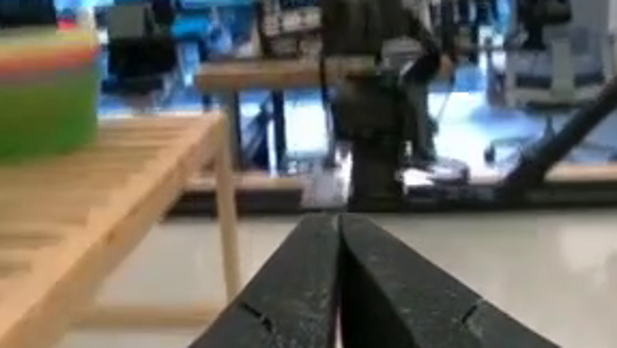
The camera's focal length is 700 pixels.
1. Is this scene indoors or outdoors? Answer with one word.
Indoors
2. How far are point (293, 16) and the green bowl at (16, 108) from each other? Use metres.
About 0.297 m.
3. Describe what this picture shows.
A blurry view past dark gripper fingers shows a slatted rack with colourful stacked containers on the left, a pale surface, and dark equipment, a desk and chairs in the background.
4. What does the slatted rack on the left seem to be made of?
It seems to be made of light-coloured wood.
